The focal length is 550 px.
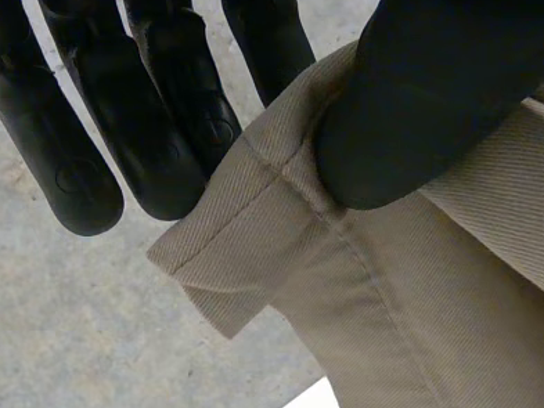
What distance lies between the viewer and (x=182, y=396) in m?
0.633

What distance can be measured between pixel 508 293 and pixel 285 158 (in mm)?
60

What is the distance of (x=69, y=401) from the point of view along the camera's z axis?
603 mm

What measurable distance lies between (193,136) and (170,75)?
0.018 metres

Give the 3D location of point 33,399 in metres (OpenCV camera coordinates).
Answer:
(-0.272, 0.223, 0.594)

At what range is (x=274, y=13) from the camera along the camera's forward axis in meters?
0.153

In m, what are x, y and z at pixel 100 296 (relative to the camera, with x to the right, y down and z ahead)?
(-0.201, 0.109, 0.620)

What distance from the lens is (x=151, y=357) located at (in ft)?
2.062

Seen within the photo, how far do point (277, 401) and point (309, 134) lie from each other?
61.2cm

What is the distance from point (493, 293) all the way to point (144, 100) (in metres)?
0.090

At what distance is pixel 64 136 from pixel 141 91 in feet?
0.068

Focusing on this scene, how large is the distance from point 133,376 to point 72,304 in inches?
4.36

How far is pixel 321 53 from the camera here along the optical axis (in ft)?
2.334

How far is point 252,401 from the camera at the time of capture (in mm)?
652

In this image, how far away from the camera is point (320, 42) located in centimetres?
71.1

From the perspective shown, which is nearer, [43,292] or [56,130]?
[56,130]

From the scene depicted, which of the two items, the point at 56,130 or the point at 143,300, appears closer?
the point at 56,130

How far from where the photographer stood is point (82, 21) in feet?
0.415

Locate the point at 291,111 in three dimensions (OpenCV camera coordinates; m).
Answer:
(0.003, -0.017, 0.103)

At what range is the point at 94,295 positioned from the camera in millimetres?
619
